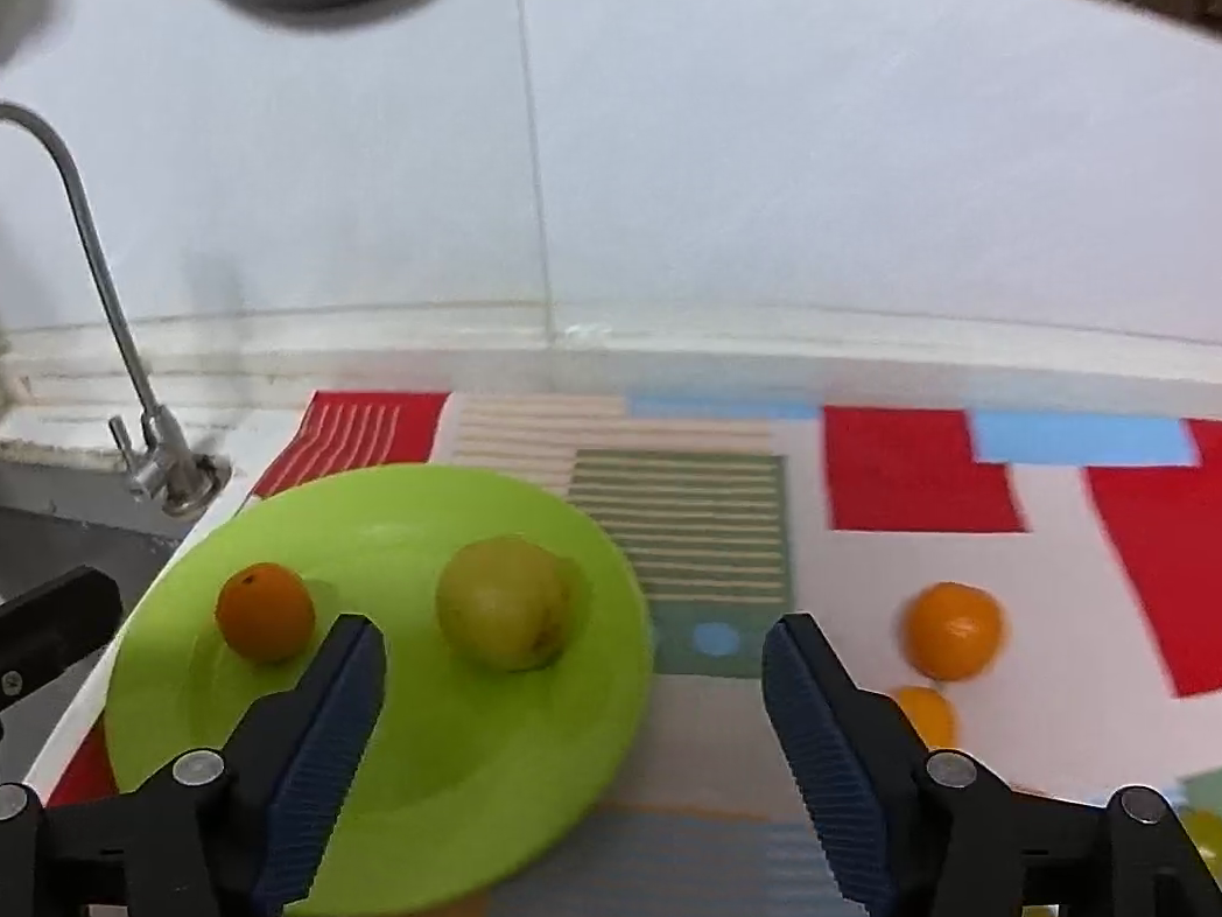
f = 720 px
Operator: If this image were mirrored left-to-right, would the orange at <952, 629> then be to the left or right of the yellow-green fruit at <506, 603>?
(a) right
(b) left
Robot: (b)
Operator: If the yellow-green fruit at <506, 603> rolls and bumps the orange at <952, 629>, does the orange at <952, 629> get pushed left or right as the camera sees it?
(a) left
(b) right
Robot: (b)
